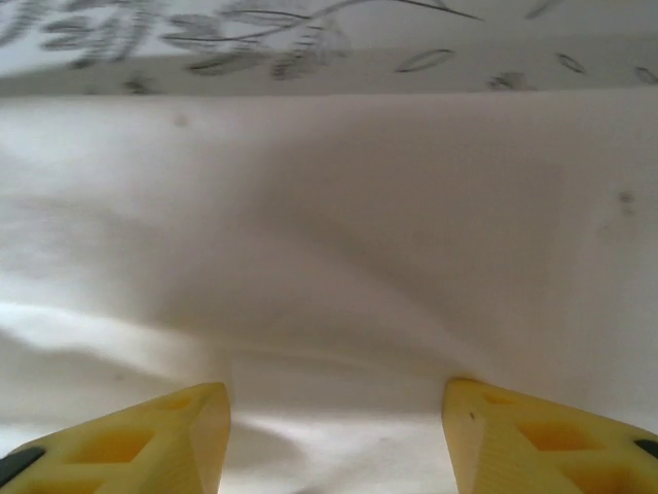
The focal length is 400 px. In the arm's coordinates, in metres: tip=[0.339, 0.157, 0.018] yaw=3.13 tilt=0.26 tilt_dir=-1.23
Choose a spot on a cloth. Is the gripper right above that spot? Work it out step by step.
Cloth: pixel (332, 256)
Spot straight below the gripper: (338, 388)
Error right in the picture: about 0.000 m
Error up in the picture: about 0.033 m
Picture right, in the arm's axes = (cos(yaw), sin(yaw)) = (cos(3.13), sin(3.13)) = (-1.000, 0.012)
Picture up, in the arm's axes = (-sin(yaw), cos(yaw)) = (-0.012, -1.000)
Move = error right * picture right + error up * picture up = 0.000 * (-1.000, 0.012) + 0.033 * (-0.012, -1.000) = (0.000, -0.033) m
Goal = tip + move = (0.339, 0.157) + (0.000, -0.033) = (0.339, 0.124) m
Length of the move = sqrt(0.000^2 + (-0.033)^2) = 0.033 m
Lined up (within 0.02 m)? 0.033 >= 0.02, so no
